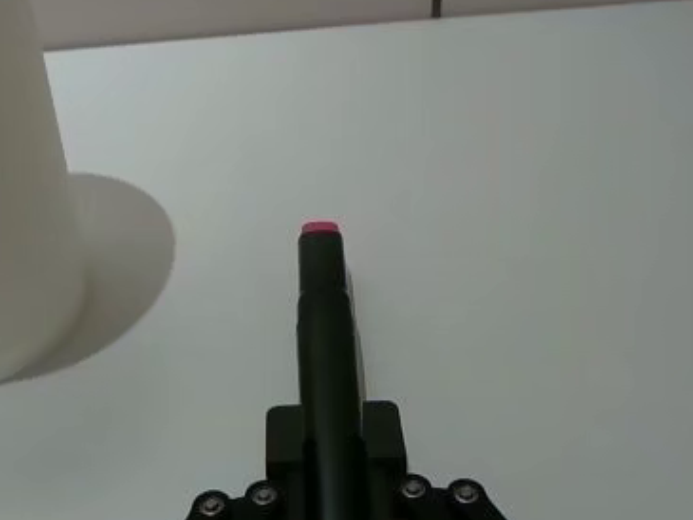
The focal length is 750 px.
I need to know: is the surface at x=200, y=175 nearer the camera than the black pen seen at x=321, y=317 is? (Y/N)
N
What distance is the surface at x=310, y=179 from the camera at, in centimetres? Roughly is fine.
28 centimetres
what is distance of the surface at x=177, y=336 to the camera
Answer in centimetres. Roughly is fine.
23 centimetres
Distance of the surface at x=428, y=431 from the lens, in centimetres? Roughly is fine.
20 centimetres
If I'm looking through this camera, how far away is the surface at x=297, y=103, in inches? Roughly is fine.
12 inches
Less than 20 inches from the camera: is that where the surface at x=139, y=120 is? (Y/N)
Y
